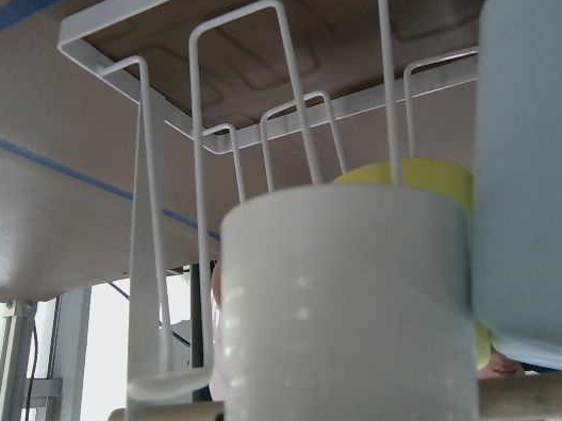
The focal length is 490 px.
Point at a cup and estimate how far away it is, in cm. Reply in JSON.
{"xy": [348, 320], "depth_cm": 9.5}
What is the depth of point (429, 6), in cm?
23.6
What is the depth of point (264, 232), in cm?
10.7
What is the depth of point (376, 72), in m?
0.28
